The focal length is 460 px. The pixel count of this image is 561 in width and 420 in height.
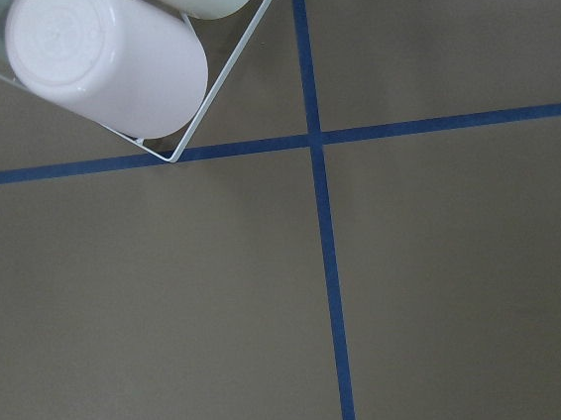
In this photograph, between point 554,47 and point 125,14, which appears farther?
point 554,47

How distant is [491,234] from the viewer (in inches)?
13.95

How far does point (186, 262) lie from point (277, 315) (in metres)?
0.082

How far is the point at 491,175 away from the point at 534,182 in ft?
0.112

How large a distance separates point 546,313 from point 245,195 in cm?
25.2

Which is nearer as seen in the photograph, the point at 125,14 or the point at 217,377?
the point at 125,14

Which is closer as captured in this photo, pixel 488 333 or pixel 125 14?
pixel 125 14

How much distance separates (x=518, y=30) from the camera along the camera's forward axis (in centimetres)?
35.1

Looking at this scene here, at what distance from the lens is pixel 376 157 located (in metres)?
0.356

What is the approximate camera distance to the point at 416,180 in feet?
1.167

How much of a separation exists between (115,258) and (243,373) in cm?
13.5

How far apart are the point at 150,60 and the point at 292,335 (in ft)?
0.760

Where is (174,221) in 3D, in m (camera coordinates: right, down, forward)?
(-0.082, 0.009, 0.361)

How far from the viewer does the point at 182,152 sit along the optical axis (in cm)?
36.0

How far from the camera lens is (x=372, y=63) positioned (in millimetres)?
355

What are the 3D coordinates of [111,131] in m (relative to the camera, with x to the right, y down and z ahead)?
(-0.131, -0.061, 0.362)

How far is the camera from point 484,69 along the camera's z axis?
35.3 centimetres

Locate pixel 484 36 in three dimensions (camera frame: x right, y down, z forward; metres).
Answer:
(0.157, -0.134, 0.352)

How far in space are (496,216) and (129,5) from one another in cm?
29.3

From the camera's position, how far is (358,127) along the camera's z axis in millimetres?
356

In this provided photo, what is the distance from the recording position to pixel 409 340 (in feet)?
1.173
